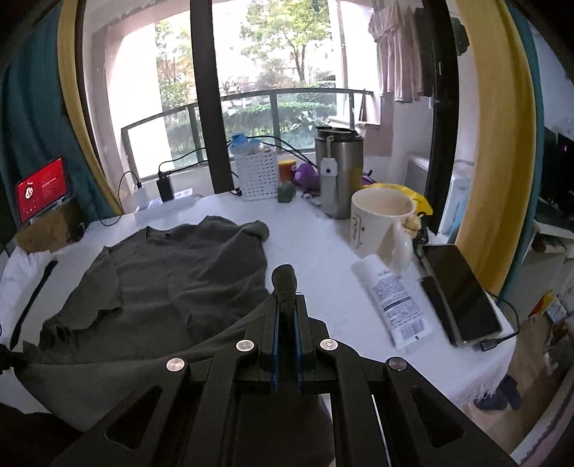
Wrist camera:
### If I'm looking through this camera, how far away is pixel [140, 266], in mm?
Around 359 mm

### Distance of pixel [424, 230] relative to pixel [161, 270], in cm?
Around 46.3 cm

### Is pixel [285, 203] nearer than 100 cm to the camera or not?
Yes

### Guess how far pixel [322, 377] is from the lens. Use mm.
Around 64 mm

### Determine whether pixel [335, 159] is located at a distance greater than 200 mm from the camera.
Yes

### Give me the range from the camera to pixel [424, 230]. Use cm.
Around 33.1 cm

